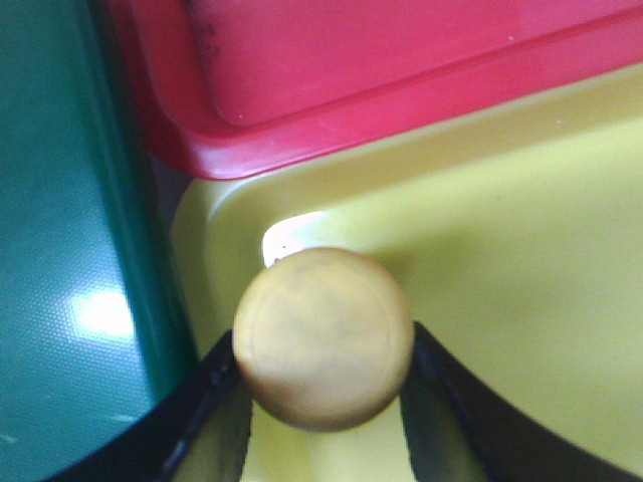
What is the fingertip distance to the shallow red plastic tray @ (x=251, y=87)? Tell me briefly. About 12.4 cm straight-line.
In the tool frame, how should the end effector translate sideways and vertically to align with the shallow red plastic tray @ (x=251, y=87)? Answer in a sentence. Shift 3.0 cm to the left and 5.4 cm up.
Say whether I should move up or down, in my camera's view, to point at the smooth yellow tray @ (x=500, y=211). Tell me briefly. Should be up.
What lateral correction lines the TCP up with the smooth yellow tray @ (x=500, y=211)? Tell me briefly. 6.5 cm to the right, roughly.
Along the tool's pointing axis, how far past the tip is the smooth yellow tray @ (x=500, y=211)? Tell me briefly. The smooth yellow tray @ (x=500, y=211): 8.1 cm.
